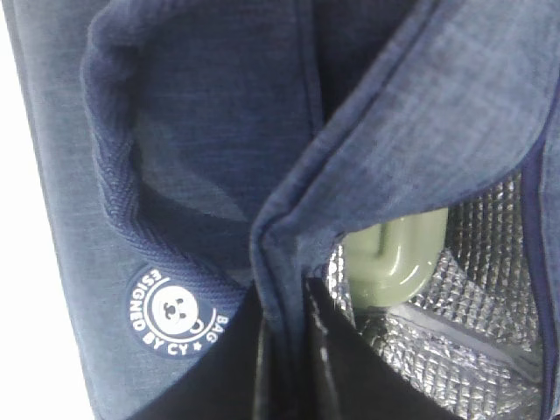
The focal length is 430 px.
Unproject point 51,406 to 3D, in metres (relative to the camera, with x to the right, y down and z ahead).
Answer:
(-0.128, 0.118, 0.243)

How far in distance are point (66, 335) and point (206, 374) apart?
0.664 feet

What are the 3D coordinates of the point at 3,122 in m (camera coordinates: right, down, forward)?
(-0.134, -0.035, 0.210)

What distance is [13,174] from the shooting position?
0.216 meters

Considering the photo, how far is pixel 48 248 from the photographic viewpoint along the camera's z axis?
0.228m

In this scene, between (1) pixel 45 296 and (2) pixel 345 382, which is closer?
(2) pixel 345 382

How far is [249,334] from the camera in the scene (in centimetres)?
8.6

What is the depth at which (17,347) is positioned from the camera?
0.231 metres

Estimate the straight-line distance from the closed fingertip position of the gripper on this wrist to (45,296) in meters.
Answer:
0.171

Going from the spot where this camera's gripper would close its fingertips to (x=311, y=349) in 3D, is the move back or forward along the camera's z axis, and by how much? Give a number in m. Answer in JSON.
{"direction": "back", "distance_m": 0.033}

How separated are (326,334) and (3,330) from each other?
214mm

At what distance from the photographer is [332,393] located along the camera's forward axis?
0.067m

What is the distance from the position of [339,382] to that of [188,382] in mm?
24

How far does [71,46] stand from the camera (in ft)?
0.435

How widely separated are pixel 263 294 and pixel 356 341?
0.082 ft

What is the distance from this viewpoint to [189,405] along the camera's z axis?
2.48 inches

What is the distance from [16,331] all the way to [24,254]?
0.139ft

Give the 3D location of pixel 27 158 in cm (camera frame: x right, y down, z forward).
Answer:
(-12.6, -1.8, 21.7)

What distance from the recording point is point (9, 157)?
0.214 metres

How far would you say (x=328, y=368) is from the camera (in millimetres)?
75

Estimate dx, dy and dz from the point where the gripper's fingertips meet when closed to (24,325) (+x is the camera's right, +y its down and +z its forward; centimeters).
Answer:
(-13.9, 3.3, 11.1)

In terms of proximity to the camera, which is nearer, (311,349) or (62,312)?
(311,349)
